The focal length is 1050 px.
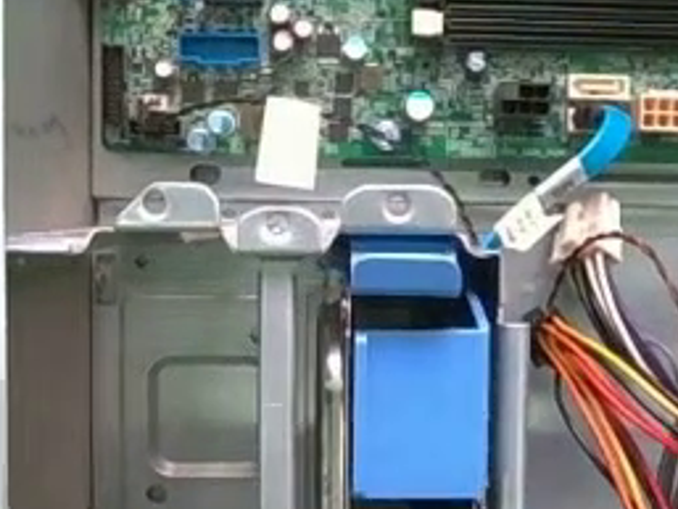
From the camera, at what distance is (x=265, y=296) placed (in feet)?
0.535

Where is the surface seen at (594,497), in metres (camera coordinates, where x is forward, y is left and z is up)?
(0.314, -0.078, -0.074)

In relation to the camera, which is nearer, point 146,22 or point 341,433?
point 341,433

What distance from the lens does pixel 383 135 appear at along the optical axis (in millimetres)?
296

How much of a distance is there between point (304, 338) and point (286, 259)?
1.4cm

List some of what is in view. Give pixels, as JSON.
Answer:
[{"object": "bundled wires", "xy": [674, 415]}]

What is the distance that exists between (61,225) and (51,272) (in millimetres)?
16

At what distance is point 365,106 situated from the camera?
299 mm

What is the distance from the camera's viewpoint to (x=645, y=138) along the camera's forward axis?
11.78 inches

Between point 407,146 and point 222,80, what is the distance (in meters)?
0.055

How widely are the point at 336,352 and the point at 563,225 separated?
0.156 m

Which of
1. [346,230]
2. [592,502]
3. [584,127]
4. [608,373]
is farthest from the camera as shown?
[592,502]

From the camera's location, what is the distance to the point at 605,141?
0.252 m

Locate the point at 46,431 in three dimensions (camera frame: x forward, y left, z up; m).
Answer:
(0.260, 0.071, -0.043)

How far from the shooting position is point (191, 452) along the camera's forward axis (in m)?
0.316

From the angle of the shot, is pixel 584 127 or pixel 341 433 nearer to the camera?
pixel 341 433

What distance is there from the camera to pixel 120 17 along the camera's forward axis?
0.297 meters

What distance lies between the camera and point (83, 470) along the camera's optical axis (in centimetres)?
30.0
